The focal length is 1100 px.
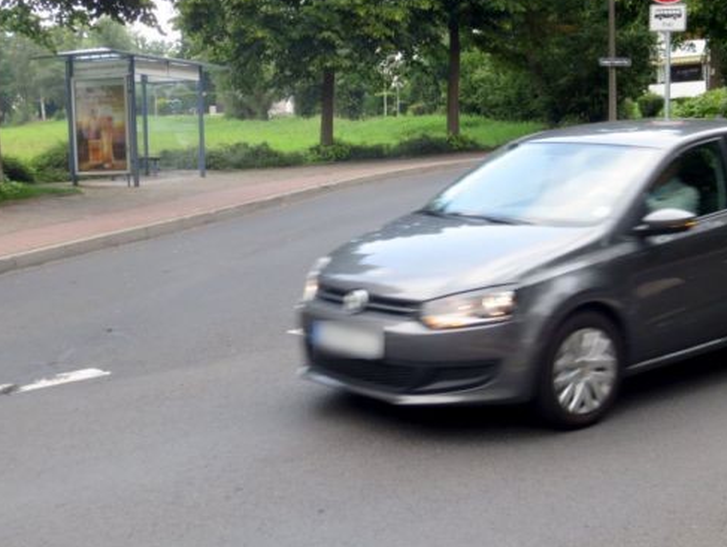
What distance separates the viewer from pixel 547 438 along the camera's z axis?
5.78m

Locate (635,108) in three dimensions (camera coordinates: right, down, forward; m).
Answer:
(9.88, -6.00, 39.75)

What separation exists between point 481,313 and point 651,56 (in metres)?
37.3

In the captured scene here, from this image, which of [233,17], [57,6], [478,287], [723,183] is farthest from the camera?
[233,17]

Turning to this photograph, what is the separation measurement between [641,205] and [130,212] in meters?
11.6

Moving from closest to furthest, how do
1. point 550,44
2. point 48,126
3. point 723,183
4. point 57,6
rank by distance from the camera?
point 723,183
point 57,6
point 550,44
point 48,126

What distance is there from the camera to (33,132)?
39.3 meters

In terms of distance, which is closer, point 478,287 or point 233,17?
point 478,287

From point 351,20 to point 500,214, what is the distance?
21.8 metres

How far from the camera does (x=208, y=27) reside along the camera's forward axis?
27357 mm

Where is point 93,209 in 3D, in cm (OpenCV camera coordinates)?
(-425, -100, 1732)

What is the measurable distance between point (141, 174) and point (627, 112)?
75.1 ft

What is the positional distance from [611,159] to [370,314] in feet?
6.46

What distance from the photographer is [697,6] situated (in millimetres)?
19394

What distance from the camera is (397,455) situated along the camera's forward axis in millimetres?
5581

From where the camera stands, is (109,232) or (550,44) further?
(550,44)

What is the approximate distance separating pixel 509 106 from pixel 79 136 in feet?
91.3

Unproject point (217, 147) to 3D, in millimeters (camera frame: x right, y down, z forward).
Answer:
(-3747, -3233, 28130)

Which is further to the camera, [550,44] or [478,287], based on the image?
[550,44]

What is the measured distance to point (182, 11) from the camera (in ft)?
82.6

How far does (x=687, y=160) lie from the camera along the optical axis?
669 cm

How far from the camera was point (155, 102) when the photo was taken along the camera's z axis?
23.8 m

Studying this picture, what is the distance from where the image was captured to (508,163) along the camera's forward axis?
7.29m
